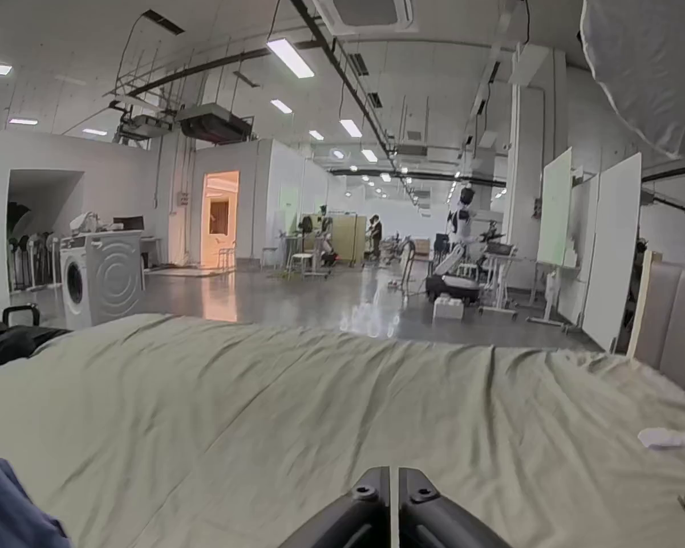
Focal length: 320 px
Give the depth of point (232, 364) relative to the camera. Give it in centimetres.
73.0
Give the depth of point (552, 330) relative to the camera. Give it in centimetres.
298.9
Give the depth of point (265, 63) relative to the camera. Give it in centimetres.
621.7
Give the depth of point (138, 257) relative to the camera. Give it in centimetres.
249.5
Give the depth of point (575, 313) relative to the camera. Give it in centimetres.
294.3
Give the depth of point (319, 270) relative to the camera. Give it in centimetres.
643.8
